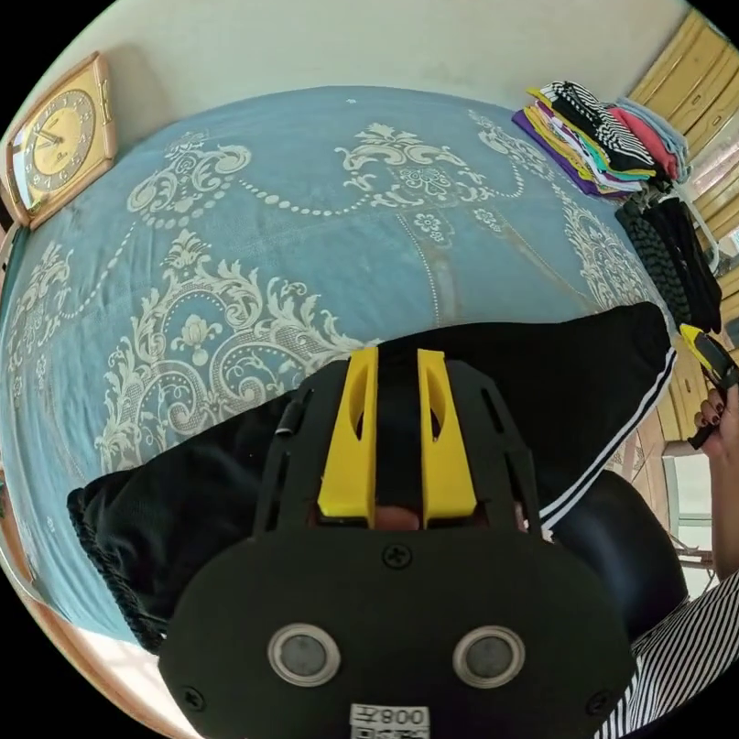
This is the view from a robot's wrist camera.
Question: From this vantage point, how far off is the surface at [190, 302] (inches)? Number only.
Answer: 8.7

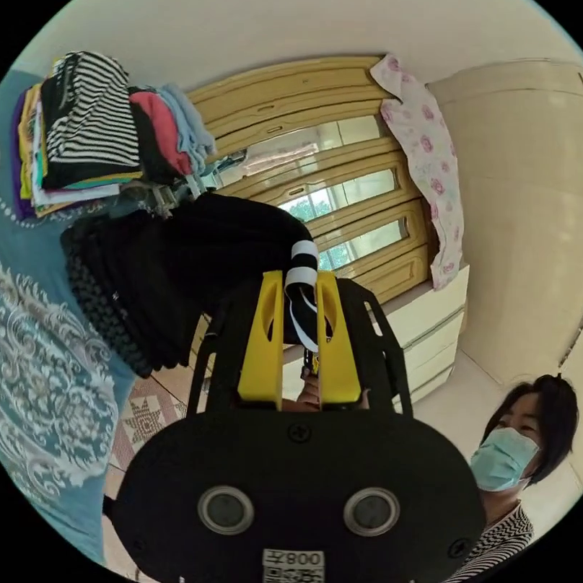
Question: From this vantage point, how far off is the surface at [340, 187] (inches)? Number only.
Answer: 38.7

